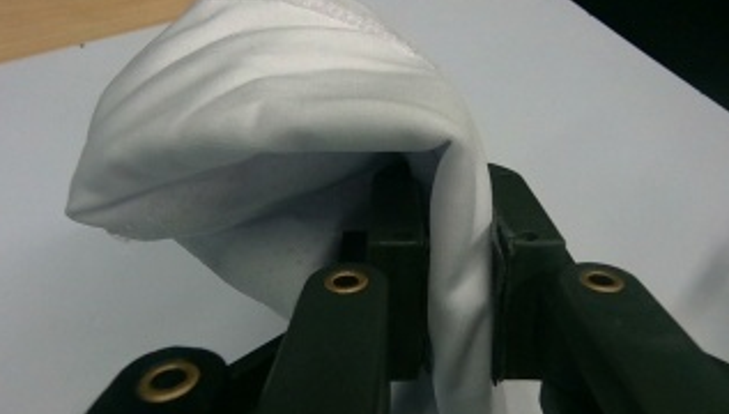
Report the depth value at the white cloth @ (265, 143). The depth is 0.083 m.
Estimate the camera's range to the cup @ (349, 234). I can't find the cup in this picture.
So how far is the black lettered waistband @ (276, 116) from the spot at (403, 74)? This image doesn't seem to have a black lettered waistband in it.
